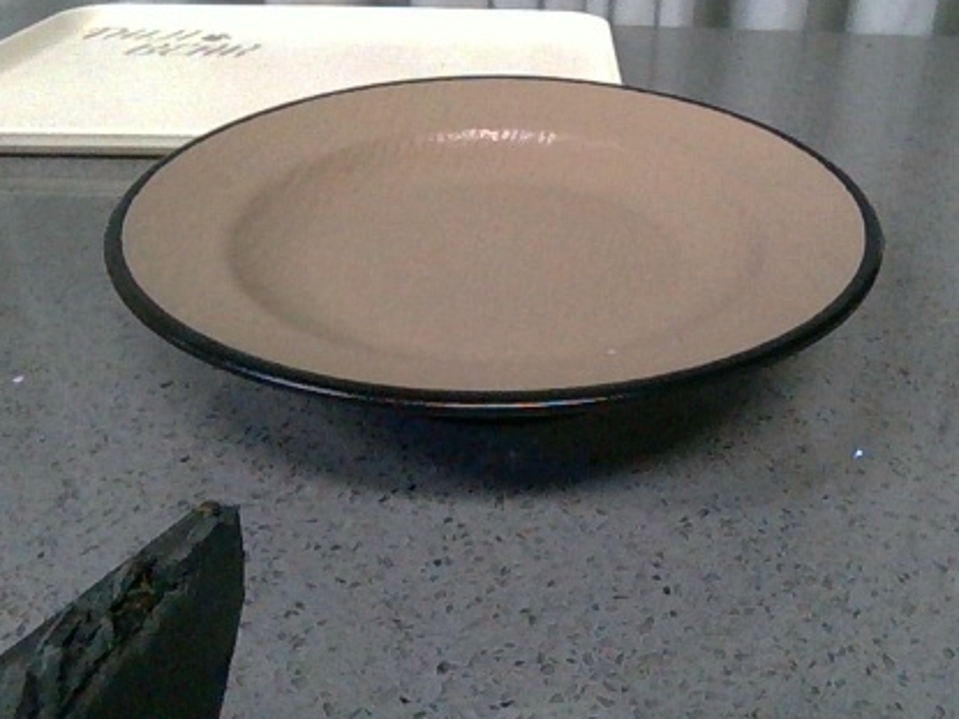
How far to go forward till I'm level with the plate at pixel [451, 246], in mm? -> 214 millimetres
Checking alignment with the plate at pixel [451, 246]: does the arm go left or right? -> Left
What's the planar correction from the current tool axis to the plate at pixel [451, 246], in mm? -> 33 millimetres to the left / 66 millimetres down
